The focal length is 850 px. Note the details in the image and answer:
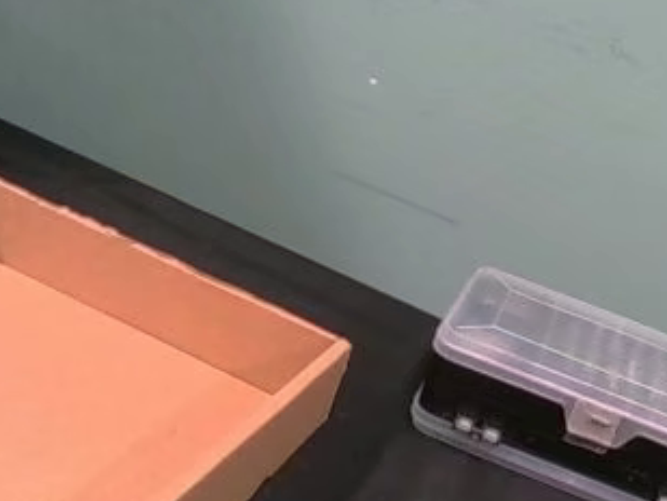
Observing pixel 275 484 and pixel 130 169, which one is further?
pixel 130 169

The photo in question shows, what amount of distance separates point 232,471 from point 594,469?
0.16 m

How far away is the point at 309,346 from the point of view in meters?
0.36

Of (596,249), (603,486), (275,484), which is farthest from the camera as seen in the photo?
(596,249)

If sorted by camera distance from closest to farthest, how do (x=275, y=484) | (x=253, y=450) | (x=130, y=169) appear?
1. (x=253, y=450)
2. (x=275, y=484)
3. (x=130, y=169)

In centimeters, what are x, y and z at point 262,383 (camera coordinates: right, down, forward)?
(-3.0, 5.8, 37.1)

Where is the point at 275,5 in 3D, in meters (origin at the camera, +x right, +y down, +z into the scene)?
(-0.047, -0.208, 0.759)

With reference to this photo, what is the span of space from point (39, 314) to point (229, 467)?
149 mm

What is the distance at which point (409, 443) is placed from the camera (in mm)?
362

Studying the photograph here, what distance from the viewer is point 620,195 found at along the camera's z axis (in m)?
0.66

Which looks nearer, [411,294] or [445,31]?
[445,31]

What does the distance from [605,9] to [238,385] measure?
431 mm

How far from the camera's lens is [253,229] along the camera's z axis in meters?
0.84

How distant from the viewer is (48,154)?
53.3 centimetres

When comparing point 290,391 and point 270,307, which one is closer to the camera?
point 290,391

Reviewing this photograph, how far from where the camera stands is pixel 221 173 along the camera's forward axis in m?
0.84

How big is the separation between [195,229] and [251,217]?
1.120 ft

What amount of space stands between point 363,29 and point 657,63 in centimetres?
24.3

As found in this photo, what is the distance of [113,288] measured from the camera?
15.36 inches

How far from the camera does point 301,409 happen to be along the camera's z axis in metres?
0.32

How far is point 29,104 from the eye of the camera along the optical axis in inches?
36.20

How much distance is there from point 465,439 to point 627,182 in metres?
0.37

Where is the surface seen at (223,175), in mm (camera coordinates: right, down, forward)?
(-102, -69, 836)
